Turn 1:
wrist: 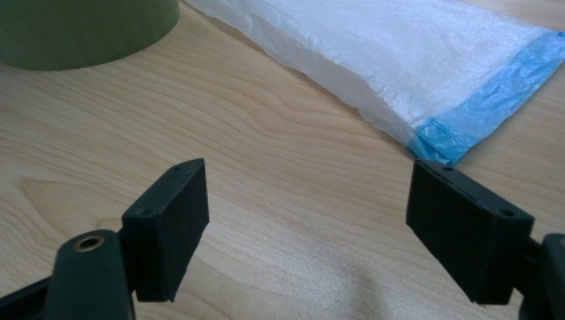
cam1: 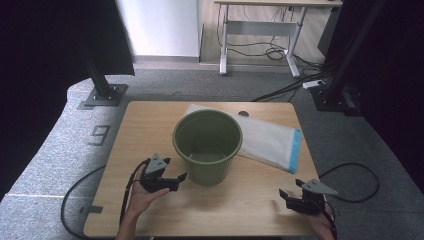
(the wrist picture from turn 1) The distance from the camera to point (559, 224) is 142 millimeters.
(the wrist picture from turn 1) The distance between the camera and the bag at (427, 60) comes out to 228 millimeters.
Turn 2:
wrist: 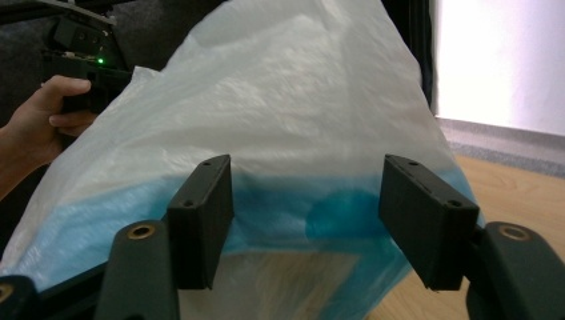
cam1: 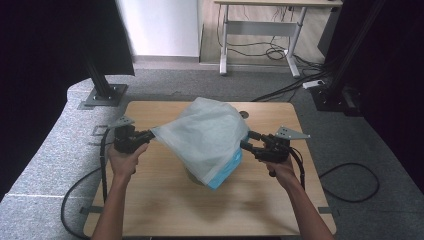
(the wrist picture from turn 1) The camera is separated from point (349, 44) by 243 millimeters.
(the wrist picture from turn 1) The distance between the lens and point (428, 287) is 121 millimeters.
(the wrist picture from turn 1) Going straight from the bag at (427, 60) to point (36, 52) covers 294 millimeters.
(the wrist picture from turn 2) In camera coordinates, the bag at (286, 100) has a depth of 126 millimeters.
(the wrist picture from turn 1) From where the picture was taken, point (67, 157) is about 166 millimeters away.
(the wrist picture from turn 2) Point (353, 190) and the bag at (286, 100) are 47 millimeters apart.
